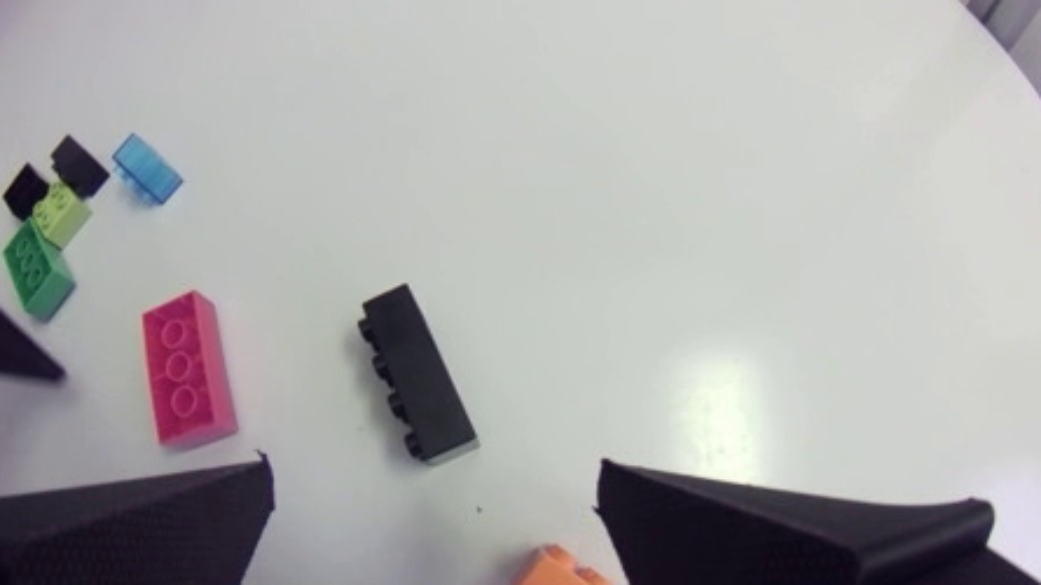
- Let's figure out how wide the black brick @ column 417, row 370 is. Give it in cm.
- 2.1 cm
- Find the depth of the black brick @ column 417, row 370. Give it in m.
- 0.187 m
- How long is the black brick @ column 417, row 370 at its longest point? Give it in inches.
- 2.5 in
